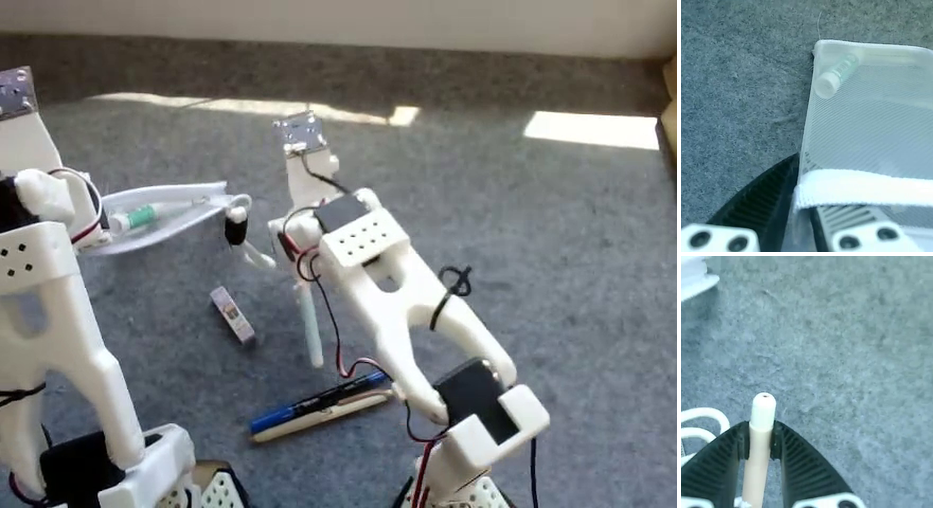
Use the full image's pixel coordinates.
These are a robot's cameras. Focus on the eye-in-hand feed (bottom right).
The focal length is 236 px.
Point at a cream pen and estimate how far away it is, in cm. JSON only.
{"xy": [761, 413], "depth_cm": 11.9}
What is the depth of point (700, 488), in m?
0.081
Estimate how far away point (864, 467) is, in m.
0.173
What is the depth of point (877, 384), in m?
0.173
